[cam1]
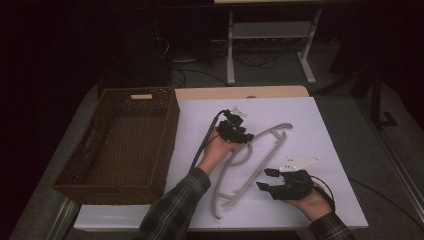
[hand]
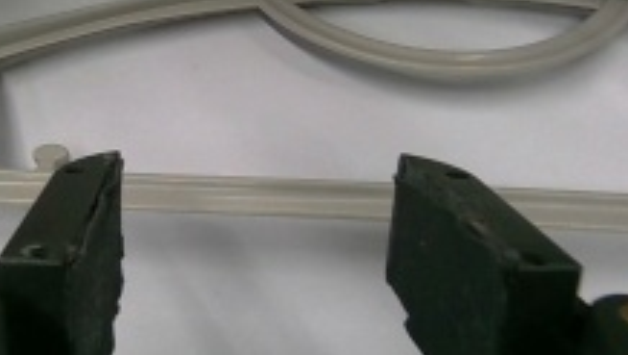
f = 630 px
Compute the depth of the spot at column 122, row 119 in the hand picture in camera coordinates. about 197 mm
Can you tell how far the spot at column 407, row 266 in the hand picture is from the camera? about 98 mm
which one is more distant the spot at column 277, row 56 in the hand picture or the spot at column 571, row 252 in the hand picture the spot at column 277, row 56 in the hand picture
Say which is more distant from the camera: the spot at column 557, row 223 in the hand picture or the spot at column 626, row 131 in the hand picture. the spot at column 626, row 131 in the hand picture
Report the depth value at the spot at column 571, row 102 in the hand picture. about 214 mm
